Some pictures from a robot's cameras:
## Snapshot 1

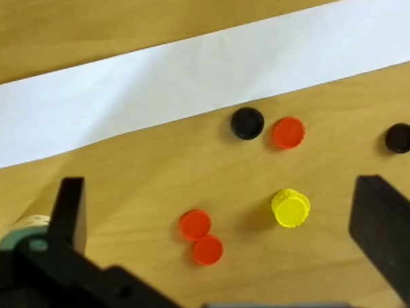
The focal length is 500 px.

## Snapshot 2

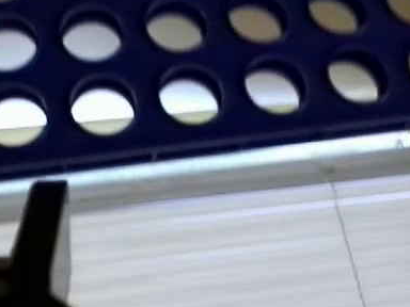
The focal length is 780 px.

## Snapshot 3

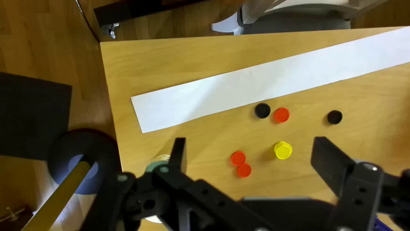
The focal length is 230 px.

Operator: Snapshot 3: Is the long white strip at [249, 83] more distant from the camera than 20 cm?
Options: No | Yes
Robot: Yes
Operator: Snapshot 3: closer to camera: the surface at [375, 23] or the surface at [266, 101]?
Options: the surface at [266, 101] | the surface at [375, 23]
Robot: the surface at [266, 101]
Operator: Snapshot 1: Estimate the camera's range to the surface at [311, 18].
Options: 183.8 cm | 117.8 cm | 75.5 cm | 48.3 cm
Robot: 48.3 cm
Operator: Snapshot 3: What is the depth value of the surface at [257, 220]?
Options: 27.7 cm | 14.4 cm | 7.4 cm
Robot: 7.4 cm
